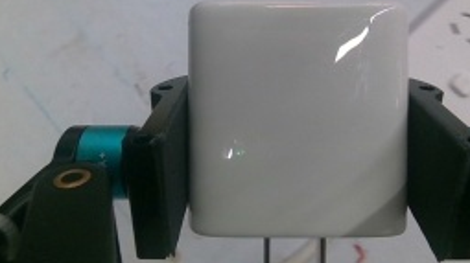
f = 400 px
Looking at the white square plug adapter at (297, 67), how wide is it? Close to 4.9 cm.
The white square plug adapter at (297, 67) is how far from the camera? Approximately 8.9 cm.
